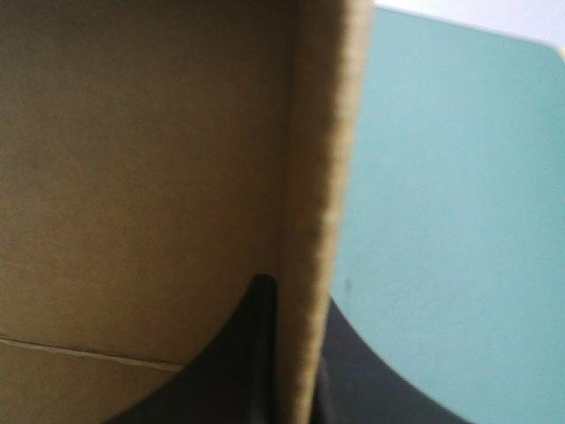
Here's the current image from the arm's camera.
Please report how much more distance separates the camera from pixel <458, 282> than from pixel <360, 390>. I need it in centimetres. about 35.6 cm
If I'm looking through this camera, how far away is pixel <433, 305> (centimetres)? about 41.1 cm
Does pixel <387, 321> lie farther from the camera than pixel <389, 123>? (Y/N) N
